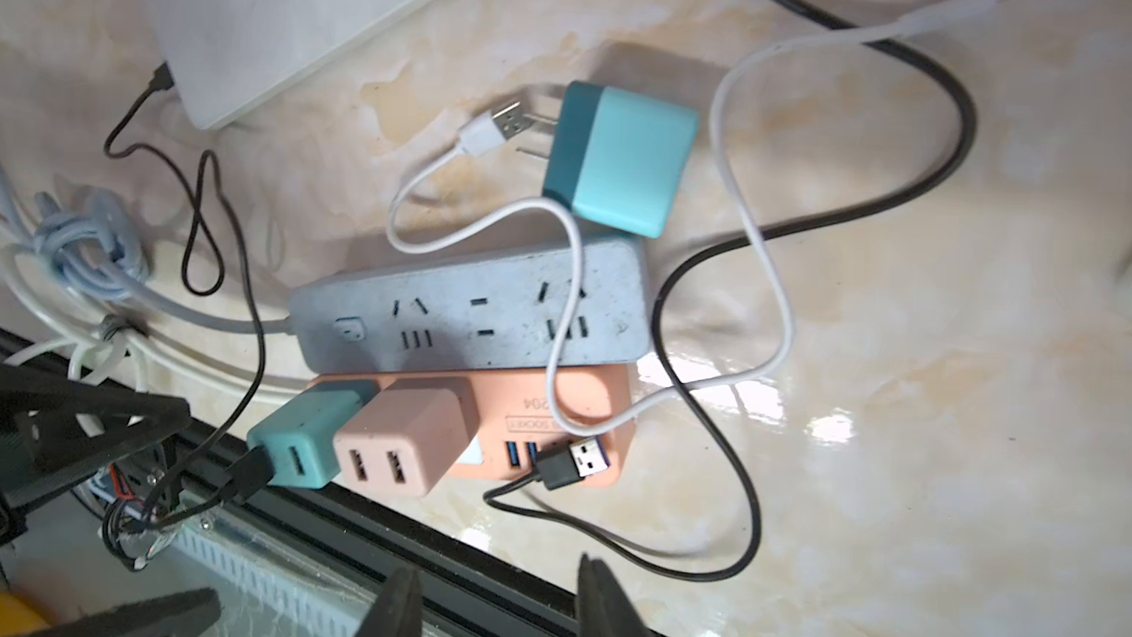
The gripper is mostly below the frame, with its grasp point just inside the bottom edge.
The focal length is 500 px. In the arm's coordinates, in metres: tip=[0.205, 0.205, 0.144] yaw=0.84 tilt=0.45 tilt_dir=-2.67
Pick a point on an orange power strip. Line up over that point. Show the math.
Orange power strip: at (601, 384)
Spot straight below the gripper: (619, 373)
Offset right in the image ≈ -0.006 m
Offset up in the image ≈ -0.004 m
Image right, in the arm's axes = (cos(yaw), sin(yaw)) = (cos(0.84), sin(0.84)) = (0.667, 0.745)
Image up, in the arm's axes = (-sin(yaw), cos(yaw)) = (-0.745, 0.667)
Move = offset right × image right + offset up × image up = -0.006 × (0.667, 0.745) + (-0.004) × (-0.745, 0.667) = (-0.001, -0.007) m
Goal = tip + move = (0.205, 0.205) + (-0.001, -0.007) = (0.204, 0.198) m
Length of the move = √((-0.001)² + (-0.007)²) = 0.007 m
Lined up to begin with (within 0.02 m)? 0.007 < 0.02, so yes
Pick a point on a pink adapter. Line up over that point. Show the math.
Pink adapter: at (409, 437)
Spot straight below the gripper: (619, 373)
Offset right in the image ≈ -0.064 m
Offset up in the image ≈ -0.017 m
Image right, in the arm's axes = (cos(yaw), sin(yaw)) = (cos(0.84), sin(0.84)) = (0.667, 0.745)
Image up, in the arm's axes = (-sin(yaw), cos(yaw)) = (-0.745, 0.667)
Move = offset right × image right + offset up × image up = -0.064 × (0.667, 0.745) + (-0.017) × (-0.745, 0.667) = (-0.030, -0.059) m
Goal = tip + move = (0.205, 0.205) + (-0.030, -0.059) = (0.175, 0.146) m
Length of the move = √((-0.030)² + (-0.059)²) = 0.066 m
Lined up to begin with (within 0.02 m)? 0.066 ≥ 0.02, so no
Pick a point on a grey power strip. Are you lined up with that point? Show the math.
Grey power strip: at (470, 314)
Spot straight below the gripper: (619, 373)
Offset right in the image ≈ -0.064 m
Offset up in the image ≈ 0.014 m
Image right, in the arm's axes = (cos(yaw), sin(yaw)) = (cos(0.84), sin(0.84)) = (0.667, 0.745)
Image up, in the arm's axes = (-sin(yaw), cos(yaw)) = (-0.745, 0.667)
Move = offset right × image right + offset up × image up = -0.064 × (0.667, 0.745) + 0.014 × (-0.745, 0.667) = (-0.053, -0.038) m
Goal = tip + move = (0.205, 0.205) + (-0.053, -0.038) = (0.152, 0.167) m
Length of the move = √((-0.053)² + (-0.038)²) = 0.065 m
Lined up (within 0.02 m)? 0.065 ≥ 0.02, so no
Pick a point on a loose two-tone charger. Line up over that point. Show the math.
Loose two-tone charger: at (623, 153)
Spot straight below the gripper: (619, 373)
Offset right in the image ≈ -0.004 m
Offset up in the image ≈ 0.075 m
Image right, in the arm's axes = (cos(yaw), sin(yaw)) = (cos(0.84), sin(0.84)) = (0.667, 0.745)
Image up, in the arm's axes = (-sin(yaw), cos(yaw)) = (-0.745, 0.667)
Move = offset right × image right + offset up × image up = -0.004 × (0.667, 0.745) + 0.075 × (-0.745, 0.667) = (-0.059, 0.047) m
Goal = tip + move = (0.205, 0.205) + (-0.059, 0.047) = (0.146, 0.252) m
Length of the move = √((-0.059)² + 0.047²) = 0.075 m
Lined up to begin with (within 0.02 m)? 0.075 ≥ 0.02, so no
